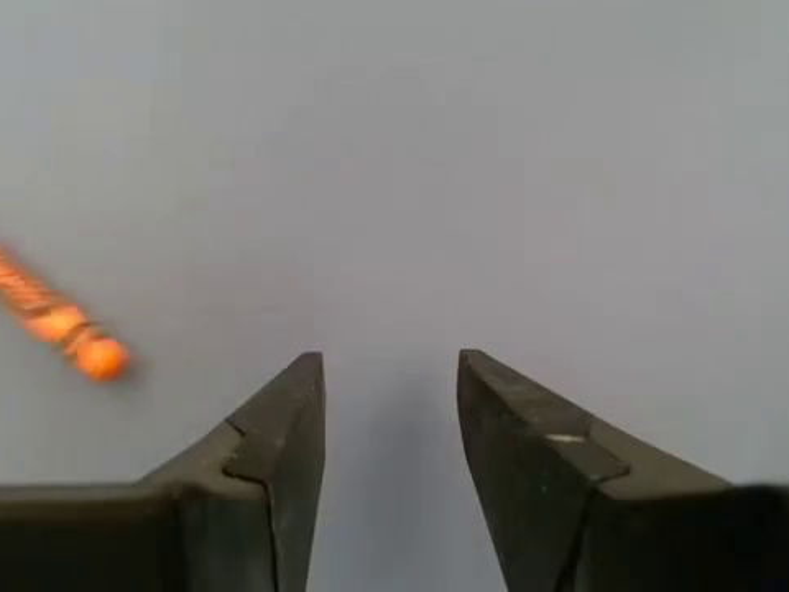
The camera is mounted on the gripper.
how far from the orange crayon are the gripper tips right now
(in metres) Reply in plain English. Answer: The distance from the fingertips to the orange crayon is 0.076 m.
